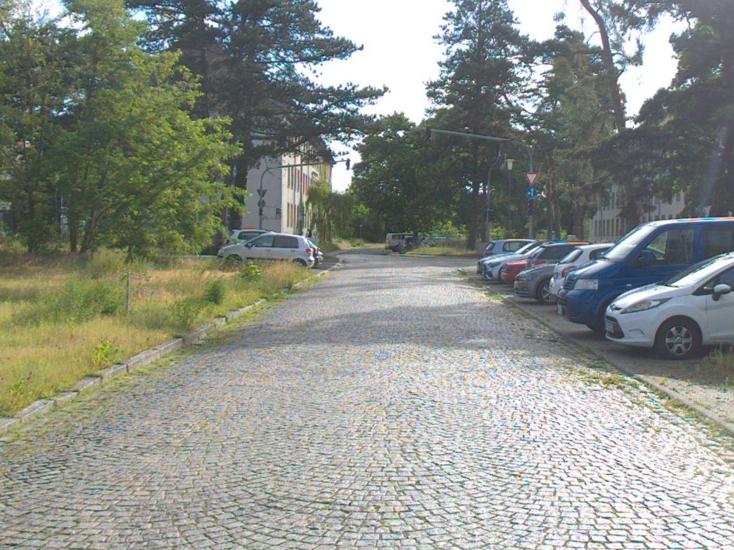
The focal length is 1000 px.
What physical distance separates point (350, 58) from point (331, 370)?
52053 millimetres

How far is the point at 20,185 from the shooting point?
3530cm

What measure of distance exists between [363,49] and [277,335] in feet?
154

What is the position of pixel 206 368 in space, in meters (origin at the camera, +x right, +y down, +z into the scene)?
(-1.92, 1.06, 12.33)

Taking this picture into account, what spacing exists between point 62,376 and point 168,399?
1.28 metres

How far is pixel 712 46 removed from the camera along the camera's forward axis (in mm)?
39289

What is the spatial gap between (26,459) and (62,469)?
58cm

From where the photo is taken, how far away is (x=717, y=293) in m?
13.7

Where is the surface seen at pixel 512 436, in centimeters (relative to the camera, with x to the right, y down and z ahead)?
(113, 120, 772)

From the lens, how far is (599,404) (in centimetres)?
948

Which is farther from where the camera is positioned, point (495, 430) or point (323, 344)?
point (323, 344)

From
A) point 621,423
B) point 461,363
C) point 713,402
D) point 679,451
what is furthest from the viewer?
point 461,363

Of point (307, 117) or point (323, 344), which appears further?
point (307, 117)

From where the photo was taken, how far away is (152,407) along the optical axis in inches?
369

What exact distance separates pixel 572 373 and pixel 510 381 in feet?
4.85

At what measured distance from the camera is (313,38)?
197 ft

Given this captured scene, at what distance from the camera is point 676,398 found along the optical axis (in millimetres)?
10182

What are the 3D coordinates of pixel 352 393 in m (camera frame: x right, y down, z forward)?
(-0.14, 1.12, 9.97)

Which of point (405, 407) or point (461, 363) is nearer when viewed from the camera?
point (405, 407)

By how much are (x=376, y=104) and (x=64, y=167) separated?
29.7 m

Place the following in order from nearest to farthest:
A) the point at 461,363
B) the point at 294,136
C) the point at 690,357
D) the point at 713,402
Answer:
the point at 713,402
the point at 461,363
the point at 690,357
the point at 294,136

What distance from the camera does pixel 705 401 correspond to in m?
9.87

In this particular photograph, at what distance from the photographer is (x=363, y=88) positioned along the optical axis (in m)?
60.7
